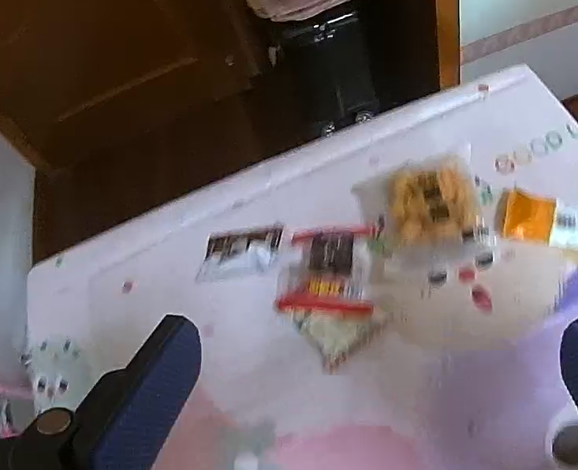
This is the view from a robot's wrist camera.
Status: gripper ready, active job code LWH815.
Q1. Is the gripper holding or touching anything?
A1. No, the gripper does not seem to be holding anything.

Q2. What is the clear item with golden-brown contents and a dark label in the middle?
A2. A clear packet of snacks

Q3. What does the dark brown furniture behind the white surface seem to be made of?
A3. It seems to be made of wood.

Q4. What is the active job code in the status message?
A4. LWH815

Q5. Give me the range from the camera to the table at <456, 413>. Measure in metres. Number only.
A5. 0.351

